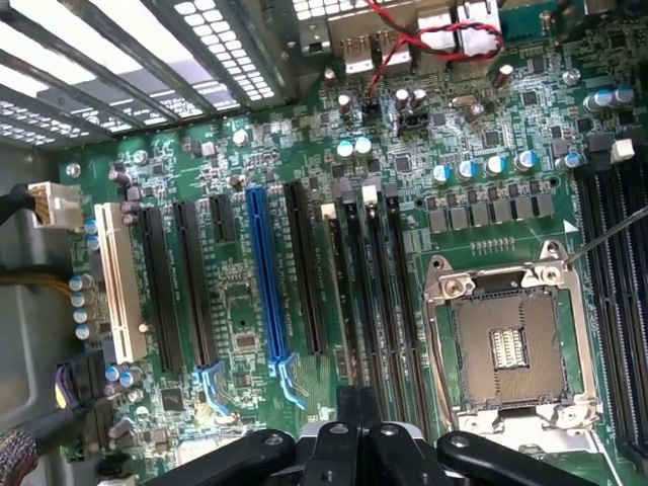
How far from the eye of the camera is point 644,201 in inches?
7.51

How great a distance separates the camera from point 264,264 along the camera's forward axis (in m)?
0.208

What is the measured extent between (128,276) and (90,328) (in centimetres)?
3.8

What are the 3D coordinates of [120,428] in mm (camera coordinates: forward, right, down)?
(219, -112, 101)

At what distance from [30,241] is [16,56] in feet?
0.371

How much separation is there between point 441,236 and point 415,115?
0.203ft

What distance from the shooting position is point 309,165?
0.699 feet

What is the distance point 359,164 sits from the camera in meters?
0.210

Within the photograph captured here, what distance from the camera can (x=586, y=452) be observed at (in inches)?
7.27

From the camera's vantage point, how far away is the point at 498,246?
0.661ft

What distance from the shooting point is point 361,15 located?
0.175 m

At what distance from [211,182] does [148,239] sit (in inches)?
1.79

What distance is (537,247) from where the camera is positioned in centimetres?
19.9

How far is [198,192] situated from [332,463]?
17.3 centimetres

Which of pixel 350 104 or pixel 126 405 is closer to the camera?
pixel 350 104

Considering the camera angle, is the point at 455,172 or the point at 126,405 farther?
the point at 126,405

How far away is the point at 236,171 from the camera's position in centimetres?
21.8

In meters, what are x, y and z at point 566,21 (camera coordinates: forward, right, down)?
(0.187, 0.115, -0.107)

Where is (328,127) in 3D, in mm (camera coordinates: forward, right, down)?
(212, 3, -64)

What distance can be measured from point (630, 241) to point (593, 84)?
8.0cm
